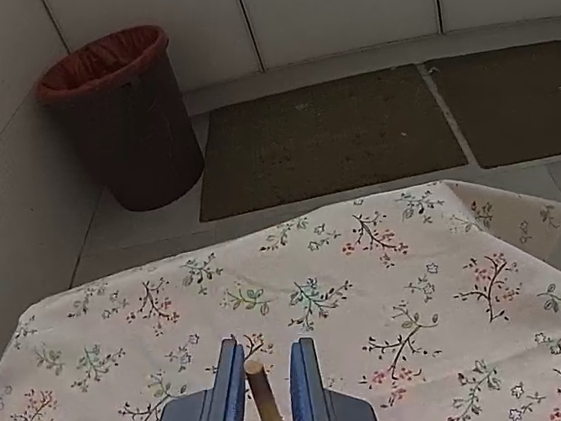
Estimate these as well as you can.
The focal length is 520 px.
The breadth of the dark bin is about 22 cm.
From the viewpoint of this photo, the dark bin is 82 cm away.
